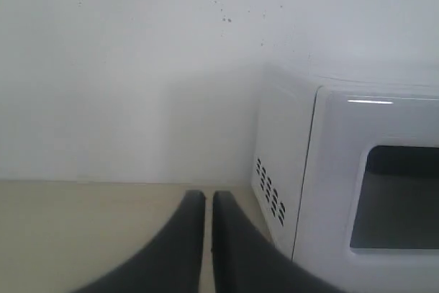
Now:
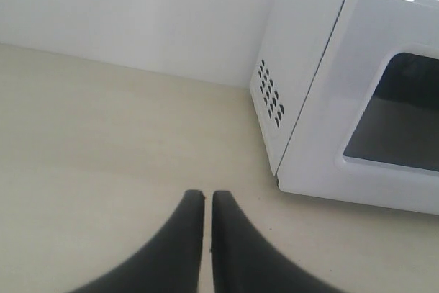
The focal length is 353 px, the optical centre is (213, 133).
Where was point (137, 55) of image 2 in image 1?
[141, 171]
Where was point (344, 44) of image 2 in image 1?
[322, 146]
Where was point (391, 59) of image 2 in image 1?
[368, 153]
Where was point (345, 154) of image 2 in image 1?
[351, 245]
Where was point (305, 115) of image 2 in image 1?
[304, 213]
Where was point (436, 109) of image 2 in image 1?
[426, 189]
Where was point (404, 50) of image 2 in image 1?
[378, 144]
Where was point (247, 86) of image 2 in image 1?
[249, 184]
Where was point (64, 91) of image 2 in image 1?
[75, 218]
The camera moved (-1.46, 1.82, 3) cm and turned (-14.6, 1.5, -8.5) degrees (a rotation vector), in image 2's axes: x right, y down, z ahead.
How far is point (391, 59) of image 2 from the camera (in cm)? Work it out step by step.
In image 1: (368, 153)
Lens distortion: small
With the camera's turn undone = (368, 153) rotated by (14.6, -1.5, 8.5) degrees = (361, 85)
Parallax in x = 361 - 391 = -30 px
Pixels from centre = 361 - 213 = 148 px
Depth = (focal length * move right - pixels from centre * move ahead) / parallax = (353 * (-1.46) - 148 * 3) / (-30) = (-515.38 - 444) / (-30) = -959.38 / (-30) = 32.0 cm
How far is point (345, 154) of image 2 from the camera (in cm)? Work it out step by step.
In image 1: (351, 245)
Lens distortion: small
With the camera's turn undone = (351, 245) rotated by (14.6, -1.5, 8.5) degrees = (323, 168)
Parallax in x = 323 - 345 = -22 px
Pixels from centre = 323 - 213 = 110 px
Depth = (focal length * move right - pixels from centre * move ahead) / parallax = (353 * (-1.46) - 110 * 3) / (-22) = (-515.38 - 330) / (-22) = -845.38 / (-22) = 38.4 cm
